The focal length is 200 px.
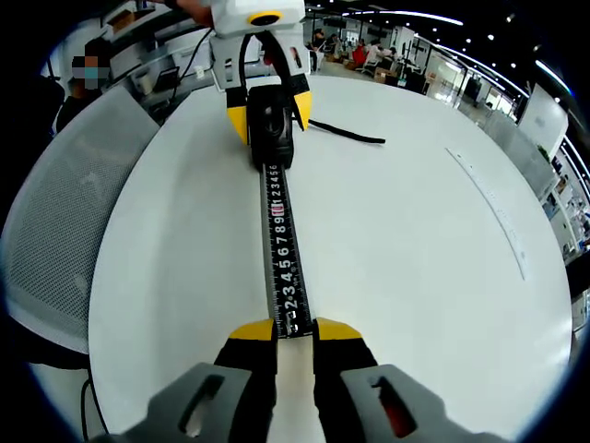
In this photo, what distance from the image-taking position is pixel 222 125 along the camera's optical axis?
0.281 meters

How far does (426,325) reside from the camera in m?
0.124

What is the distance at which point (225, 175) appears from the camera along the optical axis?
20.9 cm

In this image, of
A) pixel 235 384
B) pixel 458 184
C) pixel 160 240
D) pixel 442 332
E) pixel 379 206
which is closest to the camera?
pixel 235 384

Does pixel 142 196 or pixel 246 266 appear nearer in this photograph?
pixel 246 266

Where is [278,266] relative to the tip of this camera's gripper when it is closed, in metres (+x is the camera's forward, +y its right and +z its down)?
(0.007, -0.018, -0.035)

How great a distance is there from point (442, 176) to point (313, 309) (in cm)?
27.4

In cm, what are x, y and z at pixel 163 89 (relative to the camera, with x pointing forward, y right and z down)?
(77.6, -85.9, -88.2)

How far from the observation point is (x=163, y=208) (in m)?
0.181

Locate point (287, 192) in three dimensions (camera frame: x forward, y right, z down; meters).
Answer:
(0.177, -0.010, -0.033)

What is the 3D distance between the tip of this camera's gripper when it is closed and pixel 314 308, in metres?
0.013

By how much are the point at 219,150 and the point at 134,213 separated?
0.143 metres

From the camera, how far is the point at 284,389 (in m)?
0.100

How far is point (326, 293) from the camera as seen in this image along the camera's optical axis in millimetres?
141

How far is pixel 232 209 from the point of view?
0.182 meters

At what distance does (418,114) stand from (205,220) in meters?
0.552

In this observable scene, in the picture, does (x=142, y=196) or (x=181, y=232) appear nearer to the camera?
(x=181, y=232)

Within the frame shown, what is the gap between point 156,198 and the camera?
0.189 meters

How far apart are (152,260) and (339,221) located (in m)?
0.185

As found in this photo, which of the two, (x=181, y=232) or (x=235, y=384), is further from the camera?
(x=181, y=232)

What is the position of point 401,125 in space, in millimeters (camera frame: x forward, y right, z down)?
(317, 210, -208)

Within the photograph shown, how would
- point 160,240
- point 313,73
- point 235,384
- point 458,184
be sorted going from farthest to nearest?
point 313,73 → point 458,184 → point 160,240 → point 235,384

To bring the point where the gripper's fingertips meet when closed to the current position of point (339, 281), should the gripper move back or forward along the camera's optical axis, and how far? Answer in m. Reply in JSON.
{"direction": "forward", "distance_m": 0.021}

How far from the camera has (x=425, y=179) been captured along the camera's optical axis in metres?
0.225

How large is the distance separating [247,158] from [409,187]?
0.207 m

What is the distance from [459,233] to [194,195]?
1.025 ft

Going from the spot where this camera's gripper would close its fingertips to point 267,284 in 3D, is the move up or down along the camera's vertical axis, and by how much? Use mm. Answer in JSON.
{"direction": "up", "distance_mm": 21}
